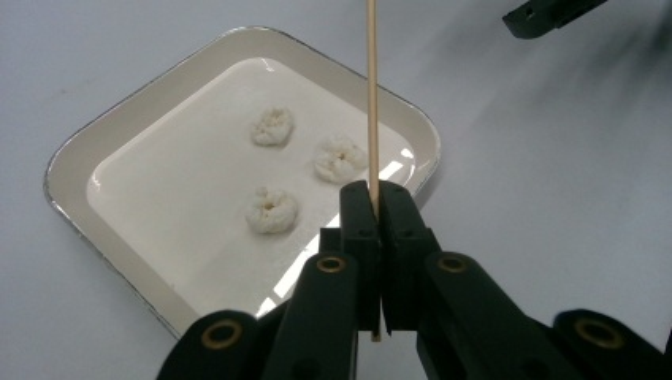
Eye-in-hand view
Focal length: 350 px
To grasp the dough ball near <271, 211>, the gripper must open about 2.2 cm.
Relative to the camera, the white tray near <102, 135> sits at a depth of 17.8 cm.
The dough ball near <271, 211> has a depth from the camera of 15.7 cm.
